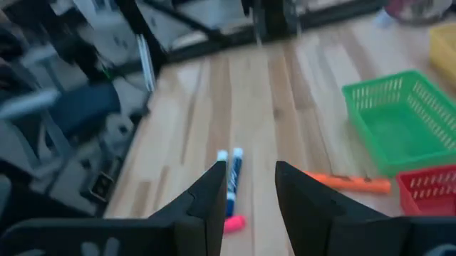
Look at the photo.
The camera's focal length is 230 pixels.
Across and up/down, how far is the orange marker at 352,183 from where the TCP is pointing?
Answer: right 15 centimetres / down 12 centimetres
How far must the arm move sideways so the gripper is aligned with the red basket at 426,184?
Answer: right 22 centimetres
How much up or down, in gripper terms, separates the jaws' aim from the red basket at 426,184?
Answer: down 10 centimetres
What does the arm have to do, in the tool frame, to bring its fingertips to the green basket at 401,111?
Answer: right 27 centimetres / down 5 centimetres / forward 26 centimetres
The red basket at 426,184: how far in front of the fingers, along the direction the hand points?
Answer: 13 centimetres
